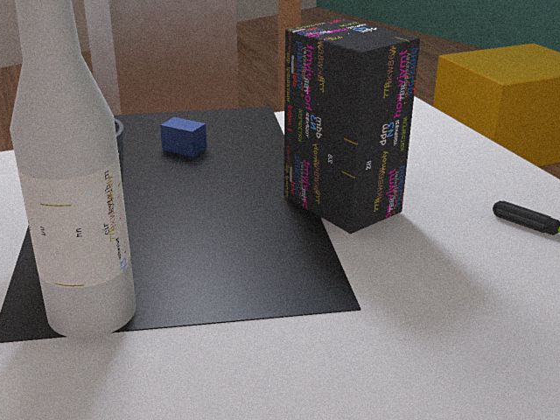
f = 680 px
camera distance: the screwdriver at pixel (x=541, y=222) less than point (x=309, y=408)?
1) No
2) Yes
Answer: 1) No
Distance of the block at pixel (x=184, y=136) from the lens?
1) 682 millimetres
2) 335 millimetres
3) 164 millimetres
Answer: 1) 682 millimetres
Check which of point (x=193, y=115) and the box at pixel (x=348, y=120) is farther from the camera.
1) point (x=193, y=115)
2) the box at pixel (x=348, y=120)
Answer: 1) point (x=193, y=115)
How far are the block at pixel (x=184, y=136) and the screwdriver at pixel (x=541, y=222) from each other?
1) 564 millimetres
2) 342 millimetres
3) 208 millimetres
4) 928 millimetres
Answer: 2) 342 millimetres
Compute the depth of point (x=460, y=103) in camera coordinates.
1) 5050 millimetres
2) 2122 millimetres
3) 3274 millimetres
Answer: 2) 2122 millimetres
Quick one: depth of point (x=276, y=149)?
1) 329 millimetres
2) 154 millimetres
3) 72 millimetres
4) 705 millimetres
Answer: 4) 705 millimetres
Is point (x=307, y=330) nearer than 210 millimetres to the camera or not?
1) No
2) Yes
Answer: 1) No
